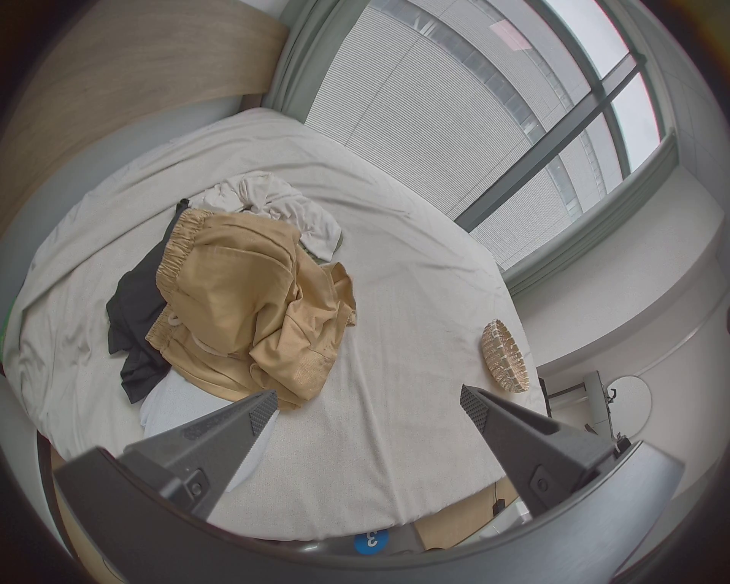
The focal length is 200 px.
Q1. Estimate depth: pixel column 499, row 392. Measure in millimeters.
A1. Approx. 538 millimeters.

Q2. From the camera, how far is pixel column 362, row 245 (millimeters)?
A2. Approx. 549 millimeters.

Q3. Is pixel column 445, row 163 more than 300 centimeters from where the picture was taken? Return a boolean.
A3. False

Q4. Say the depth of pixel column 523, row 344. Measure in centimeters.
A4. Approx. 91.4 centimeters.

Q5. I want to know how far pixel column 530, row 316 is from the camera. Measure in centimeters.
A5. Approx. 162.5 centimeters.

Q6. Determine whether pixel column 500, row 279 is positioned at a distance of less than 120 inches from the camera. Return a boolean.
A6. True

